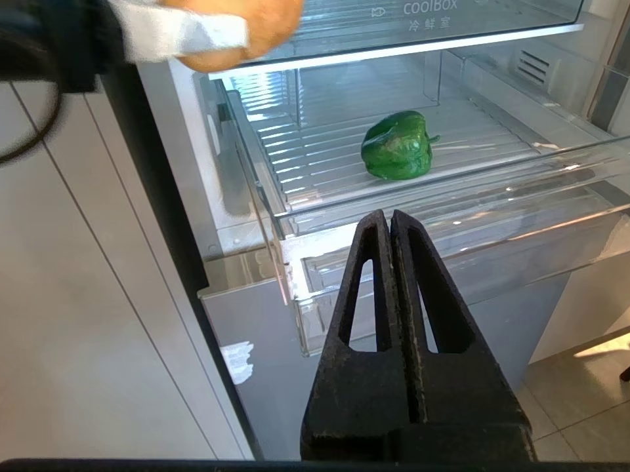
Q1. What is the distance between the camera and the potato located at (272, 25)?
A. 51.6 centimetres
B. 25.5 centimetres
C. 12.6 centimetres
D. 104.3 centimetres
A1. B

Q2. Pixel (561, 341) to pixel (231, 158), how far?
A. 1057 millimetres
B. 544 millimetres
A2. A

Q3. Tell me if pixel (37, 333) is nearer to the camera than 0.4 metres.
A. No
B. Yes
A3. A

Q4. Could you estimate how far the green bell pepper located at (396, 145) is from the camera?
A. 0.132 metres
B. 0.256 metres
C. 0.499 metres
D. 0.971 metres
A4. C

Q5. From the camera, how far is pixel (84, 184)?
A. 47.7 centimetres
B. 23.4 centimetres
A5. A

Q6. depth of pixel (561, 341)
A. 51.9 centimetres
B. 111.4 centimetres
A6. B

